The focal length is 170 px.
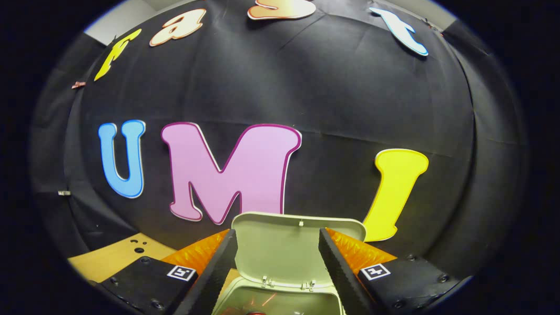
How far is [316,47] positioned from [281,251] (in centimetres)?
45.2

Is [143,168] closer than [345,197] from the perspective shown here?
No

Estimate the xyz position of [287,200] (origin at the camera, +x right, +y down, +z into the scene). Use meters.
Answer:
(0.017, 0.105, 0.355)

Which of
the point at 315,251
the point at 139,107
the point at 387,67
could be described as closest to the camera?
the point at 315,251

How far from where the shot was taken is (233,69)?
0.33 m

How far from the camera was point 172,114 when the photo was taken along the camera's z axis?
353mm

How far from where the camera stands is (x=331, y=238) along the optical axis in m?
0.12

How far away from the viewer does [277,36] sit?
0.30 m

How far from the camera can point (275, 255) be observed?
0.684 feet

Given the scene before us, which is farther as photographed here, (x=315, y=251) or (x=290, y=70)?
(x=290, y=70)

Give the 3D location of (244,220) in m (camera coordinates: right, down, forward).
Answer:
(-0.047, 0.096, 0.210)

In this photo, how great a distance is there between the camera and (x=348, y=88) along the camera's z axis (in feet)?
1.00

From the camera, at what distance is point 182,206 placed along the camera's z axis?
0.40 m

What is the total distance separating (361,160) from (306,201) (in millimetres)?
153

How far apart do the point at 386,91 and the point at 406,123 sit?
3.68 inches

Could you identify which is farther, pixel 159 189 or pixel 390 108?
pixel 159 189

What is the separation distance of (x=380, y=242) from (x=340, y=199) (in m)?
0.21

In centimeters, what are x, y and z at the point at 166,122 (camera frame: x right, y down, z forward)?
(-29.5, -10.5, 35.8)

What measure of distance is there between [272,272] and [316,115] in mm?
338

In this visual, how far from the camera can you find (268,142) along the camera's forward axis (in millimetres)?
339

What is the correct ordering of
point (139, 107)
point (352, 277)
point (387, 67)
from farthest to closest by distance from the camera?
1. point (139, 107)
2. point (387, 67)
3. point (352, 277)

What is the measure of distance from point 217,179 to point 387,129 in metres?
0.40

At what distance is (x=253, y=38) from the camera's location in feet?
1.02
